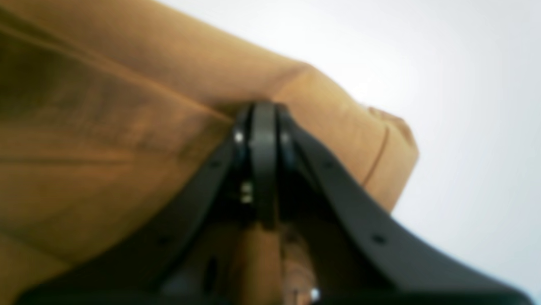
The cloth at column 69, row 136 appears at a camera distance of 10.6 centimeters.
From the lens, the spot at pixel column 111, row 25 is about 10.4 centimeters away.
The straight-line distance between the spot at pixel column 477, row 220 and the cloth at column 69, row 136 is 24.5 centimeters.
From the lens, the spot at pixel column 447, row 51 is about 16.9 centimeters away.
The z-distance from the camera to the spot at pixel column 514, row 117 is 19.9 centimeters.
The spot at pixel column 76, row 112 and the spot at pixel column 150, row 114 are 2.6 centimeters apart.
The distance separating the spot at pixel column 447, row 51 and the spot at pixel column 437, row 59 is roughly 1.0 centimeters.
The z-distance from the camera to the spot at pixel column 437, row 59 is 16.7 centimeters.
